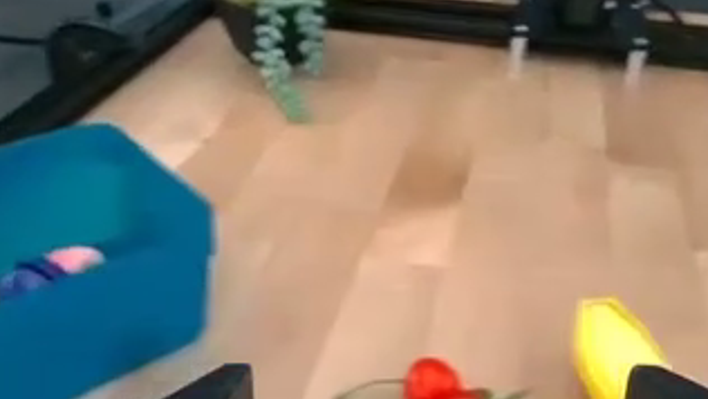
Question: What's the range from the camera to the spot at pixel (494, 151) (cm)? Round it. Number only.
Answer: 52

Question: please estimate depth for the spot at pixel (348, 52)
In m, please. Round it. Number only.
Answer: 0.67

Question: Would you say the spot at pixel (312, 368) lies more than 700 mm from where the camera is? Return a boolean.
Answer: false

